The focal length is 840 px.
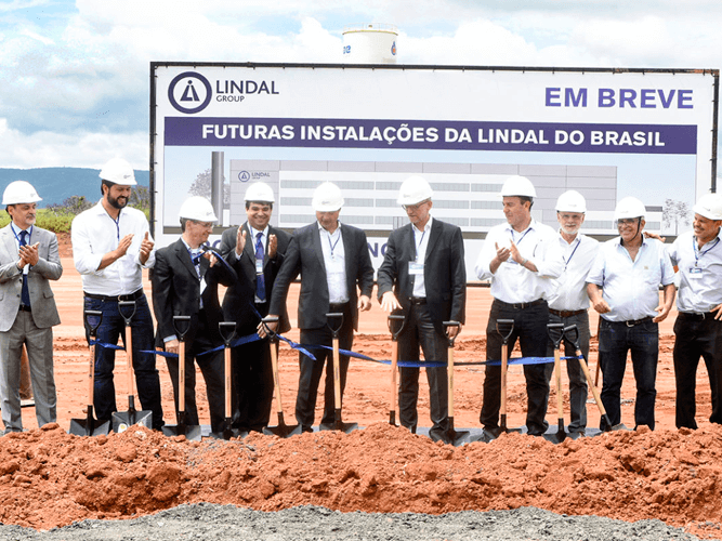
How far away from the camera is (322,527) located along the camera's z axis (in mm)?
5136

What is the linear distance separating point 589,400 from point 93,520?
6.61 metres

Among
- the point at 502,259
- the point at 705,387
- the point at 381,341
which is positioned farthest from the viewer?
the point at 381,341

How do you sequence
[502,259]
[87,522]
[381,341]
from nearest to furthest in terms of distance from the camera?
[87,522] → [502,259] → [381,341]

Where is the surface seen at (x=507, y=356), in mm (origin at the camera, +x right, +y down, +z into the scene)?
(1189, 700, 6845)

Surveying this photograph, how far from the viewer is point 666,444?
5982 mm

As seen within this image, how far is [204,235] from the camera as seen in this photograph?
715 centimetres

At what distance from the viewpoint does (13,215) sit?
726 centimetres

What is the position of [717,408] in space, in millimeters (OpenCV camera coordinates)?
(3136, 1215, 7388)

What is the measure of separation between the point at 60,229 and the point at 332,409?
1629 inches

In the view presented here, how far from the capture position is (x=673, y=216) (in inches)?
481

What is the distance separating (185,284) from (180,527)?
2.45m

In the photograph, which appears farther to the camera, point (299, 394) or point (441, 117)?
point (441, 117)

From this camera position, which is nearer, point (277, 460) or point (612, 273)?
point (277, 460)

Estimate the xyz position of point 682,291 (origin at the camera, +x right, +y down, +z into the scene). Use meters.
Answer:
(2.83, 0.19, 7.40)

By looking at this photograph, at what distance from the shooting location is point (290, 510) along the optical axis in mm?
5408

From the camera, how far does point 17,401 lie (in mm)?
7416

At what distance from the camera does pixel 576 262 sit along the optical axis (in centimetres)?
753

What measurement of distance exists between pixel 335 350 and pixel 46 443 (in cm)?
229

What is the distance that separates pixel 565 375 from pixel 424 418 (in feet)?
8.25

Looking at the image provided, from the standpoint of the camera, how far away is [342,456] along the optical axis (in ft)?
19.5

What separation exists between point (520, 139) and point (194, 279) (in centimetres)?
653

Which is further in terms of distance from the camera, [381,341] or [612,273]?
[381,341]
